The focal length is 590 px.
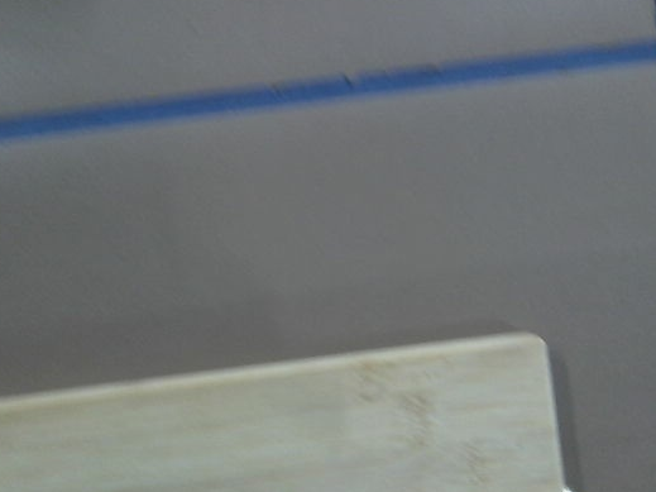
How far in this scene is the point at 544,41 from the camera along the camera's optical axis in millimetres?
244

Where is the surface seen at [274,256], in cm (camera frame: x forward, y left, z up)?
(23.6, 2.1, -0.4)

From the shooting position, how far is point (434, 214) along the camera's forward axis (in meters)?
0.239

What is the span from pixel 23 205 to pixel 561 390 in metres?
0.227

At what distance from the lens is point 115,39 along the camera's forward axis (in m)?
0.240

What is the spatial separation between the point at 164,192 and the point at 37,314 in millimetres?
68

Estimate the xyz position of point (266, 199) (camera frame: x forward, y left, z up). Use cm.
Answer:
(23.8, 2.5, 1.9)

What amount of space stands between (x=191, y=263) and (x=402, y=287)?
0.278 feet

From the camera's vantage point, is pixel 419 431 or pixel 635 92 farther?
pixel 635 92

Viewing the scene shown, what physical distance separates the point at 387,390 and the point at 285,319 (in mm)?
49

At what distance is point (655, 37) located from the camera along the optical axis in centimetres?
24.5

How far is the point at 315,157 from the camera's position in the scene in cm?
23.9

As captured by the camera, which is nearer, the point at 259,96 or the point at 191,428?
the point at 191,428

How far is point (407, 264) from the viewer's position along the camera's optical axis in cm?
23.7

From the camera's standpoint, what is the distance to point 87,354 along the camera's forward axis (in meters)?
0.231

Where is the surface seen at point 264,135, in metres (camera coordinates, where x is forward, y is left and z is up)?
(0.239, 0.026, 0.045)

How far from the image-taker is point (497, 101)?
0.795 ft

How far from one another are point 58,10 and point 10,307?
0.395 feet

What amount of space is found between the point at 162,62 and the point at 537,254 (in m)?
0.171

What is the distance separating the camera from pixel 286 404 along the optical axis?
0.711 feet

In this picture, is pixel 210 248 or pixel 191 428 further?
pixel 210 248
